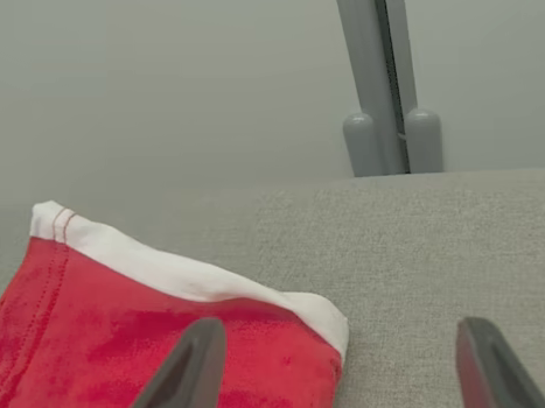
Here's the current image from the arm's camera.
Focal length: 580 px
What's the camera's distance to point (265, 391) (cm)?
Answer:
20.4 centimetres
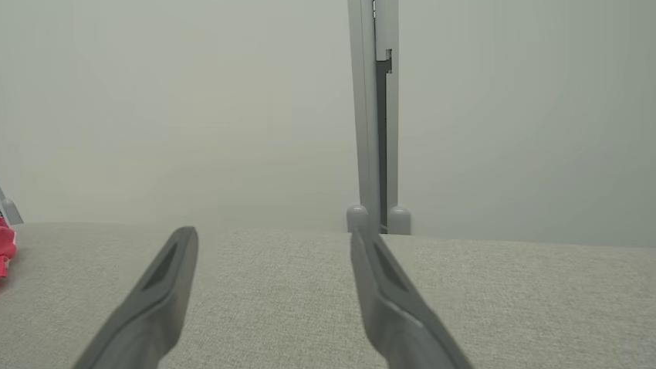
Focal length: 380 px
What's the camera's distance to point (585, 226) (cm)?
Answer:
63.0 centimetres
